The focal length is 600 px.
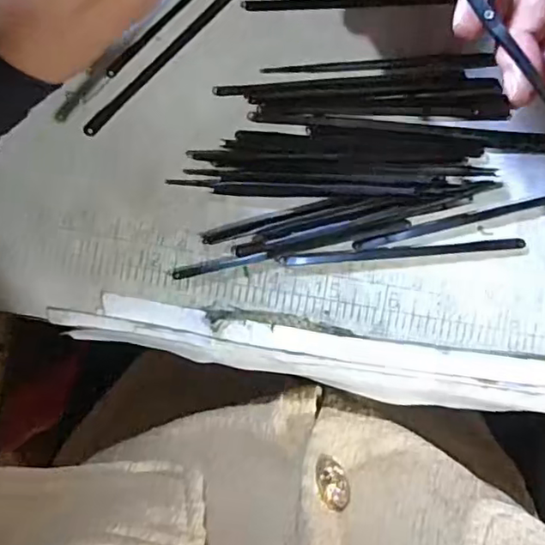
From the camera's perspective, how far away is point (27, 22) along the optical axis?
0.17 m

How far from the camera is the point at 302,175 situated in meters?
0.24

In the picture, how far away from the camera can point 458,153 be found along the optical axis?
9.61 inches

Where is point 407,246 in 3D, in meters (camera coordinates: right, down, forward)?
(0.056, -0.011, 0.250)

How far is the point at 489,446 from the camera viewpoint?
0.39 metres

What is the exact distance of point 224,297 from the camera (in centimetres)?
25.4

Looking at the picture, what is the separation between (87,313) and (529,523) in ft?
0.62

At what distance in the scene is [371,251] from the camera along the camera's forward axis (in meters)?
0.25

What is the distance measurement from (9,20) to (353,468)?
0.677 feet

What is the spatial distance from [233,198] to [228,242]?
0.02m

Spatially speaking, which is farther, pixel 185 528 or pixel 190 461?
pixel 190 461

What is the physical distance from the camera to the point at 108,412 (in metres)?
0.37

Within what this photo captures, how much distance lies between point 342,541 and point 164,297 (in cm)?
11.5

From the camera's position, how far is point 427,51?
9.49 inches

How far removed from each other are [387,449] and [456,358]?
0.157 feet

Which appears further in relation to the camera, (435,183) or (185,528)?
(435,183)

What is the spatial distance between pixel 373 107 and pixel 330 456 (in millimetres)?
144

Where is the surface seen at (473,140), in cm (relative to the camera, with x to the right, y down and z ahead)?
(8.3, -5.5, 24.3)

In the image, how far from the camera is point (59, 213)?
24.8 centimetres

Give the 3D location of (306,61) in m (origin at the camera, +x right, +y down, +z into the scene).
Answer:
(0.014, -0.089, 0.242)

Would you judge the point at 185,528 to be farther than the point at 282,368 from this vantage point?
No
